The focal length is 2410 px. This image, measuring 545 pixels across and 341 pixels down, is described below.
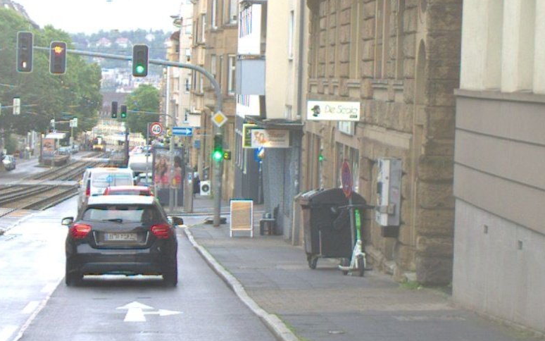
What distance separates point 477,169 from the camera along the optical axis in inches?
1178

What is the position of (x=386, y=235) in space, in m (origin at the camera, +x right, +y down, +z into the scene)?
(2.06, 1.16, 43.68)

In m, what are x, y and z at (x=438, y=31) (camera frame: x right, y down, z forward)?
(2.51, -2.10, 36.92)

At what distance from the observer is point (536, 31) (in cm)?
2559

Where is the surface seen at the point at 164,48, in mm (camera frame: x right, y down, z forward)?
(-3501, -3922, 78237)

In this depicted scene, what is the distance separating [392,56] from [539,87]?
18564 mm

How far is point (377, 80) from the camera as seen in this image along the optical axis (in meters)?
47.4

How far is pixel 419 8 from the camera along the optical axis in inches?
1560

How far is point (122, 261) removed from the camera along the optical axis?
37.1m

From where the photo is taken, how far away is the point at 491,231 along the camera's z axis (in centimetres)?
2883

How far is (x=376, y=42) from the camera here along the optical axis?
48.9 m

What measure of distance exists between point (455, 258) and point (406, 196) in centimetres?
277

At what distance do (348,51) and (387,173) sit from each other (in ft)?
41.6

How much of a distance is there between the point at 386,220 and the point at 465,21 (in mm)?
9574

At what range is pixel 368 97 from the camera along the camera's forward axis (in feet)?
163

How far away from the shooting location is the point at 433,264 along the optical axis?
3691 centimetres
